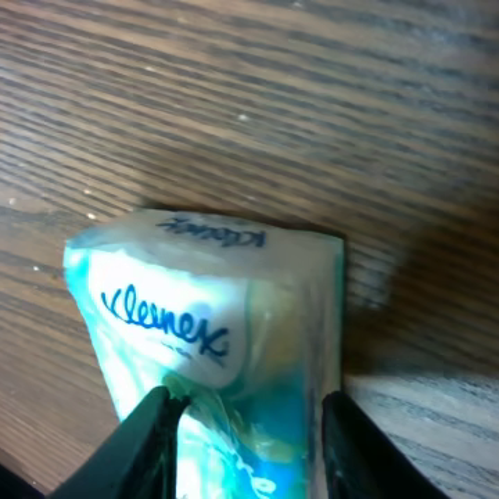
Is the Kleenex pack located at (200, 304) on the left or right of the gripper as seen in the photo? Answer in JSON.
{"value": "left"}
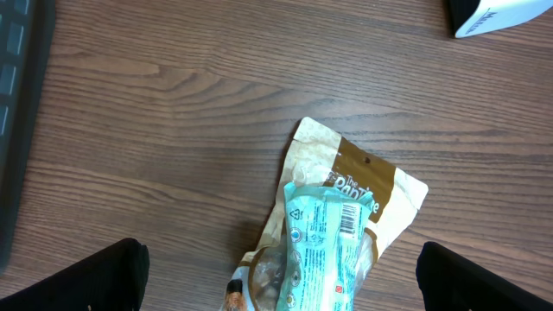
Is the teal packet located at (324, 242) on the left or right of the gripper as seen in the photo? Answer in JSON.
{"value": "right"}
